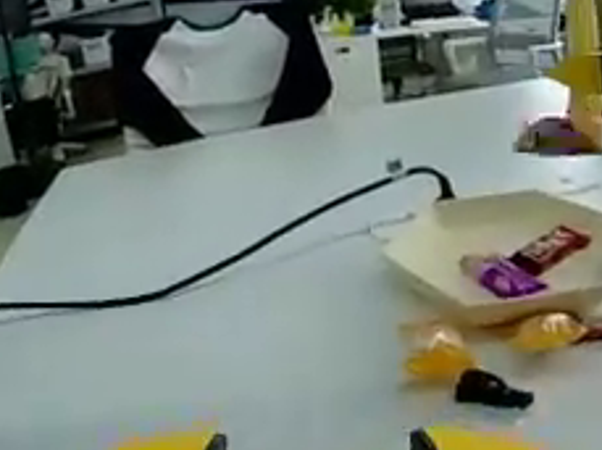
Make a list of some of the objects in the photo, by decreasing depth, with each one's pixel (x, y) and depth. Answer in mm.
1. purple wrapped candy: [500, 277], 423 mm
2. orange wrapped candy: [437, 351], 346 mm

